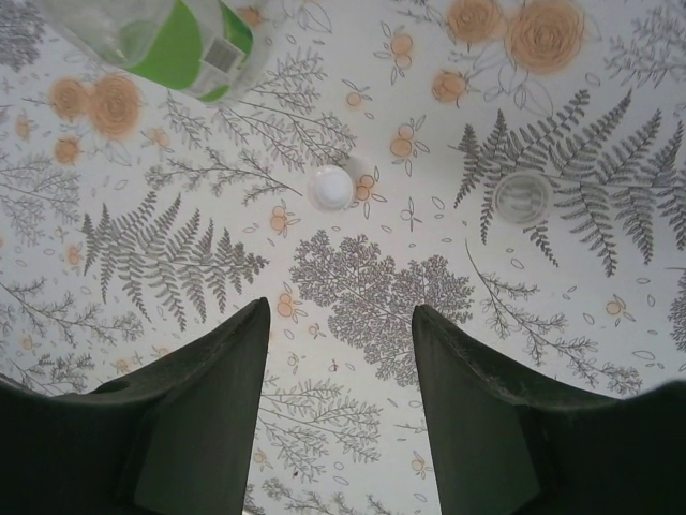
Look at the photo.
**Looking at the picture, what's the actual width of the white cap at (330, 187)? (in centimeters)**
3.0

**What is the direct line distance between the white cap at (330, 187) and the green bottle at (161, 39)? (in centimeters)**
12.0

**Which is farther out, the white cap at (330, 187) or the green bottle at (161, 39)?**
white cap

